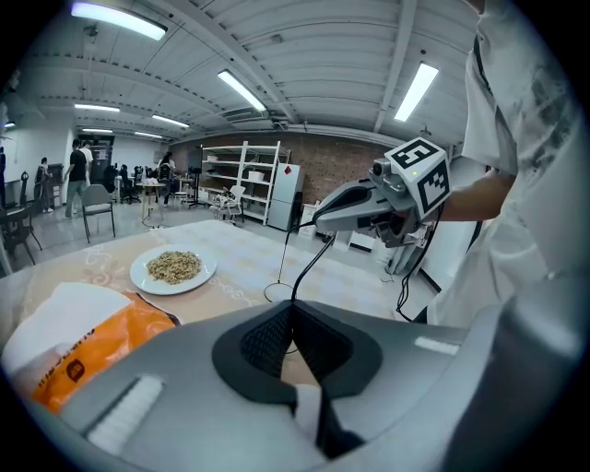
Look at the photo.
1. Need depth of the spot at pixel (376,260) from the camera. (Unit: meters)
It's 2.42 metres away.
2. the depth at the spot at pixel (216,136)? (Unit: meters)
3.98 metres, roughly.
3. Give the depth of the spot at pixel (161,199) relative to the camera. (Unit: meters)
Maybe 3.26 metres.
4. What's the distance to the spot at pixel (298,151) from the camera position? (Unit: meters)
Estimated at 3.24 metres.
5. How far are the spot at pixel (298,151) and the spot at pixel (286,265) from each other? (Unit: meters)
Close to 3.63 metres.
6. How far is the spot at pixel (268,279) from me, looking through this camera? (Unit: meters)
0.25 metres or so.
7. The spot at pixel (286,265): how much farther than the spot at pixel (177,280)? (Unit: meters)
It's 0.14 metres deeper.
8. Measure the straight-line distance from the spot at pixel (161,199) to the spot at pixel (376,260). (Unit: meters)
Approximately 5.86 metres.
